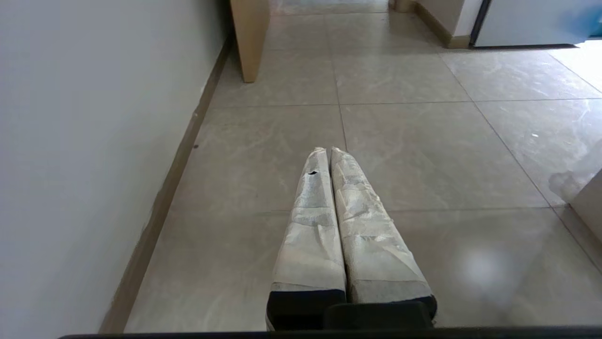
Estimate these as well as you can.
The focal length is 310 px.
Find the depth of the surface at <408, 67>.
Estimated at 1.618 metres.

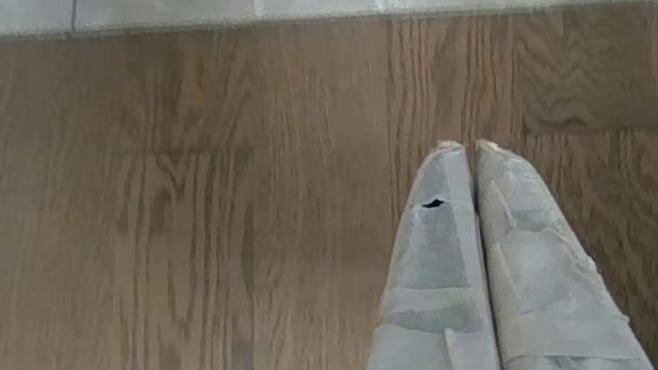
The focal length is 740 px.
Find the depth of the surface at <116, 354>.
Estimated at 0.678 metres.

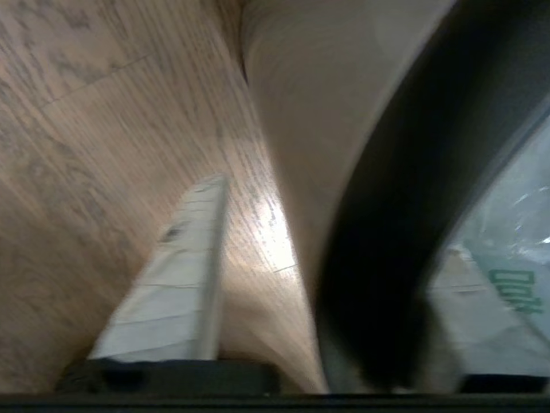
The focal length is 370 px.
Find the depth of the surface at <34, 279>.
Estimated at 0.474 metres.

